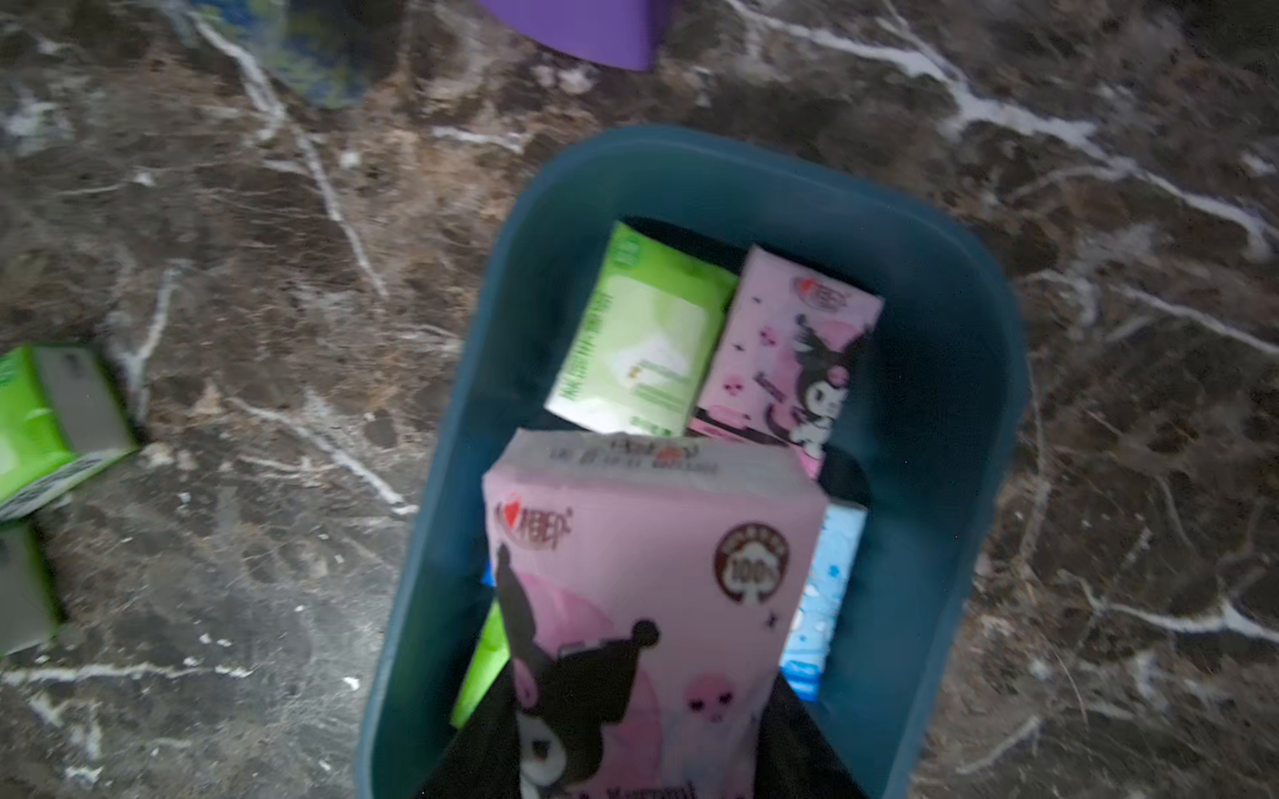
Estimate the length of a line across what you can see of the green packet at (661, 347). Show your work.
Physical size ~ 4.9 cm
Edge pixels: (582, 317), (706, 365)
Apparent size = sqrt((706 - 582)**2 + (365 - 317)**2) = 133 px
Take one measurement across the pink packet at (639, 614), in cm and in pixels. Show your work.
Physical size ~ 4.4 cm
Edge pixels: (503, 614), (793, 614)
Apparent size = 793 - 503 = 290 px
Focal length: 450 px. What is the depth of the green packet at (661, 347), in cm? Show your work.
Distance from the camera = focal length * physical size / apparent size = 450 * 4.9 / 133 = 16.6 cm
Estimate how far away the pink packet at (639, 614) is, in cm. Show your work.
Distance from the camera = focal length * physical size / apparent size = 450 * 4.4 / 290 = 6.8 cm
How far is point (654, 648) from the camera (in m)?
0.07
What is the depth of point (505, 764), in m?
0.07
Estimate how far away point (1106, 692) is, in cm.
19.5
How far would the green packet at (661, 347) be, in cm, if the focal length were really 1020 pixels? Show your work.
Distance from the camera = focal length * physical size / apparent size = 1020 * 4.9 / 133 = 37.6 cm
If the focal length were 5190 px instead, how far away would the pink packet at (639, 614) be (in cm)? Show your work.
Distance from the camera = focal length * physical size / apparent size = 5190 * 4.4 / 290 = 78.7 cm
